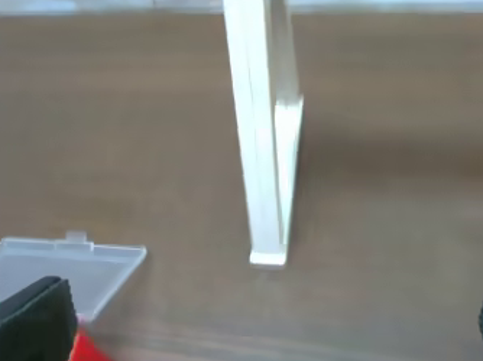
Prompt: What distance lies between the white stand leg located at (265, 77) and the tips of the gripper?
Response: 16.8 cm.

